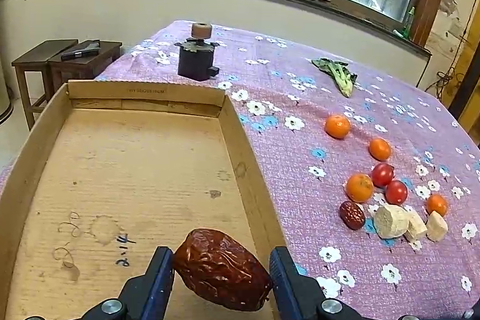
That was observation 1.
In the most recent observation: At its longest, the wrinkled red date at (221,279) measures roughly 4.3 centimetres.
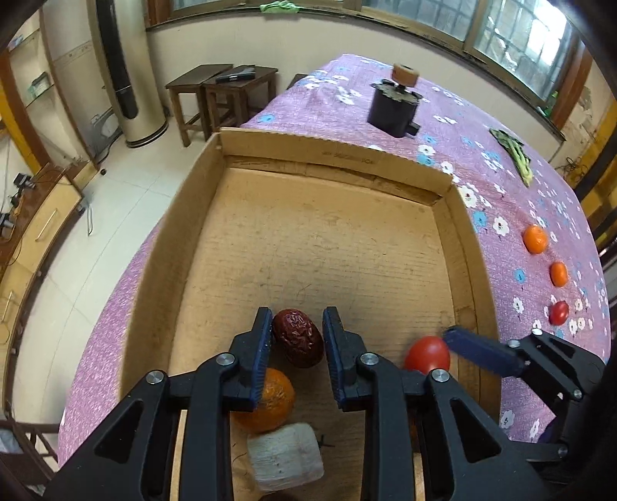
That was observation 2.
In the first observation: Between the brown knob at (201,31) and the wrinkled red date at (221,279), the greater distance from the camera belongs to the brown knob.
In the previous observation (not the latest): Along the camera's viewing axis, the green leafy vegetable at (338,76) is 53.0 centimetres out.
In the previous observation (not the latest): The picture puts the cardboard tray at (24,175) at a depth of 19.3 centimetres.
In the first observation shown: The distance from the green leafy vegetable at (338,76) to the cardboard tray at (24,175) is 58.3 centimetres.
